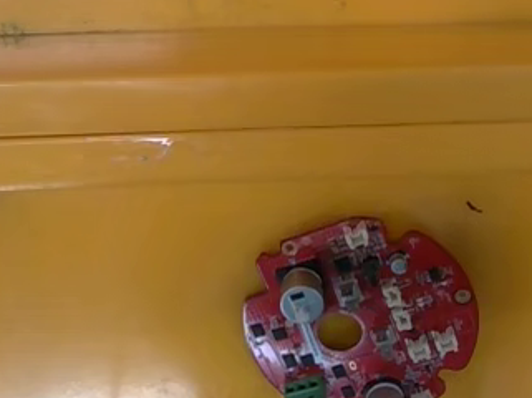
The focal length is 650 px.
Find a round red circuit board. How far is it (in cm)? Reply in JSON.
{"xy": [411, 309], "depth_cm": 25.3}
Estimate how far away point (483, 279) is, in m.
0.263
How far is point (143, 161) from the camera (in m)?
0.175
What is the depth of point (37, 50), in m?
0.217
